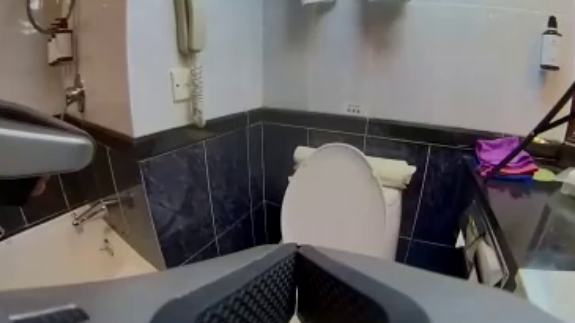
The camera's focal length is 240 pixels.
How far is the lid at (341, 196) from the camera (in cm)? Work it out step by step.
Real size ~ 31.0 cm
Edges: (288, 189), (383, 203)
Size in pixels = sqrt((383 - 288)**2 + (203 - 189)**2) = 96 px
Depth = focal length * real size / size in pixels = 240 * 31.0 / 96 = 77.5 cm
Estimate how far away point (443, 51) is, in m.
0.68
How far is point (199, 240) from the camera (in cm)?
78.4
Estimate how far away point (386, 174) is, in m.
0.76
